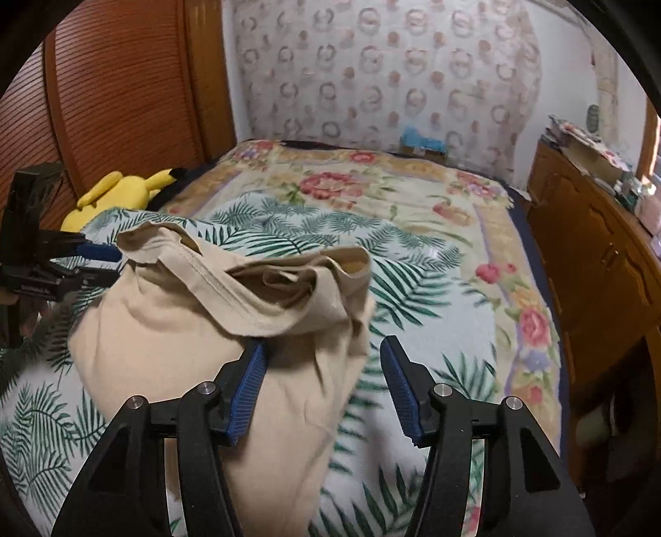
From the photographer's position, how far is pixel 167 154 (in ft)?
3.09

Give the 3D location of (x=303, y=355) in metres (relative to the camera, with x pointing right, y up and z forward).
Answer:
(-0.011, -0.044, 0.135)

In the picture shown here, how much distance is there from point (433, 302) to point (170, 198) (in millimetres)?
992

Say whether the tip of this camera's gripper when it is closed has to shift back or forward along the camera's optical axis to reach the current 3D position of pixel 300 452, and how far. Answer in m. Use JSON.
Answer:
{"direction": "back", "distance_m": 0.029}

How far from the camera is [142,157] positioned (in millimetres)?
816

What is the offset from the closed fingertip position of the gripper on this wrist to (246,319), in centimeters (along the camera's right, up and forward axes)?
(-4.4, 1.1, 0.6)

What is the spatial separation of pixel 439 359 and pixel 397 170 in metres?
1.03

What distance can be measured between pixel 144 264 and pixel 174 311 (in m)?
0.06

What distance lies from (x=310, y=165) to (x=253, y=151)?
339 mm

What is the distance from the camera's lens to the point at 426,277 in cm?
21.2

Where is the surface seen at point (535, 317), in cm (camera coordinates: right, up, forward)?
(52.8, -10.9, 46.4)

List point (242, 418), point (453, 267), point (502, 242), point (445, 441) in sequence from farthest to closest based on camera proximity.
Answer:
point (502, 242) > point (453, 267) > point (242, 418) > point (445, 441)

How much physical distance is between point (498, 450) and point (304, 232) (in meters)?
0.69

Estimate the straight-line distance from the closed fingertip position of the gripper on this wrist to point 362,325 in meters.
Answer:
0.03

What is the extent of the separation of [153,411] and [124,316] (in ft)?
0.39

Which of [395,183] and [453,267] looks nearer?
[453,267]

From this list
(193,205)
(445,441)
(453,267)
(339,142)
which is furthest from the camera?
(339,142)

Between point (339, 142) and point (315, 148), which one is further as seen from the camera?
point (339, 142)

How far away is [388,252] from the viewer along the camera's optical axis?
619 mm

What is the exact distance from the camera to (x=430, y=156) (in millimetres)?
1413

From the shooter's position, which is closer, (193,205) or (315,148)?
(193,205)

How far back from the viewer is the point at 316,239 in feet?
1.94

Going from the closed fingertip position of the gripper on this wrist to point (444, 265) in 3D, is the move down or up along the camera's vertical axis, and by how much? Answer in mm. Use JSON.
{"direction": "up", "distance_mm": 58}

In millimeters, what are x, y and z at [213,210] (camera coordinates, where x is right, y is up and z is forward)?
(-325, 187, 689)

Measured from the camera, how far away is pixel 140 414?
5.5cm

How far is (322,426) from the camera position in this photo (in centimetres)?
11.2

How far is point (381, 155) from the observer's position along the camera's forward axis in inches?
44.14
